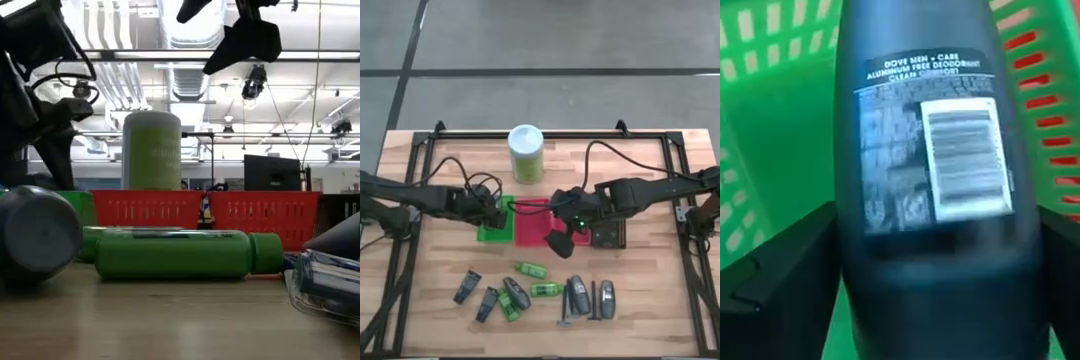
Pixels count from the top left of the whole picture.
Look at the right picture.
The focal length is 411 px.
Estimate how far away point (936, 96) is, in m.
0.076
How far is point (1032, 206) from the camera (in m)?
0.083
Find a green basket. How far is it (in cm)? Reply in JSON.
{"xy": [732, 108], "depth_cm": 13.5}
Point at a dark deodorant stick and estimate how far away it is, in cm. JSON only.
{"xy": [933, 133], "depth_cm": 7.5}
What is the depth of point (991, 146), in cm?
7.7
